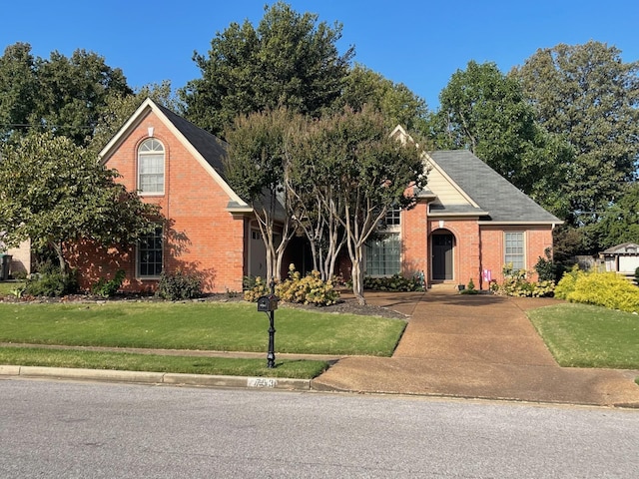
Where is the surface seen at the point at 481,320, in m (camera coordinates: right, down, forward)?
(4.29, 2.15, 14.45)

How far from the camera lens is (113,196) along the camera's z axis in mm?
18094

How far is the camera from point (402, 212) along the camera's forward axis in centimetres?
2414

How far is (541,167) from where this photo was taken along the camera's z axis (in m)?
34.4

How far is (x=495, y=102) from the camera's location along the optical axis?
111 ft

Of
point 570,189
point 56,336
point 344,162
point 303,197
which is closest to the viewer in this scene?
point 56,336

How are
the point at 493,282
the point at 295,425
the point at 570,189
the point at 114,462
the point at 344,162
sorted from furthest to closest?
1. the point at 570,189
2. the point at 493,282
3. the point at 344,162
4. the point at 295,425
5. the point at 114,462

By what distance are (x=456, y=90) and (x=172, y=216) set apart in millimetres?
22972

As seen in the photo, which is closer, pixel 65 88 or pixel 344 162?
pixel 344 162

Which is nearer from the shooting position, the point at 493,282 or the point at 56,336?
the point at 56,336

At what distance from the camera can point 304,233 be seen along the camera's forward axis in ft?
66.9

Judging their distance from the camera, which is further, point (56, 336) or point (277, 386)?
point (56, 336)

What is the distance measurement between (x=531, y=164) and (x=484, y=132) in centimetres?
347

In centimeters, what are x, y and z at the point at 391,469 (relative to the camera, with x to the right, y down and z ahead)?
(64, 203, 481)

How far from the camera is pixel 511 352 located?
11023mm

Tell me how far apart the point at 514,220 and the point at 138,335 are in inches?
689

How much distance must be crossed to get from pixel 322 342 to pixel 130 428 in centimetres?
589

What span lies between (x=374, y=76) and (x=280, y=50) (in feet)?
39.9

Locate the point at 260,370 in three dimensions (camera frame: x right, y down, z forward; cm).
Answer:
(-99, 219, 912)

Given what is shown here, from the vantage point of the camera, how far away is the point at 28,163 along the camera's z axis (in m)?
17.3

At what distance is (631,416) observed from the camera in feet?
23.4

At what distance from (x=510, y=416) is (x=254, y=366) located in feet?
14.2

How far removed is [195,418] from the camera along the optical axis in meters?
6.57
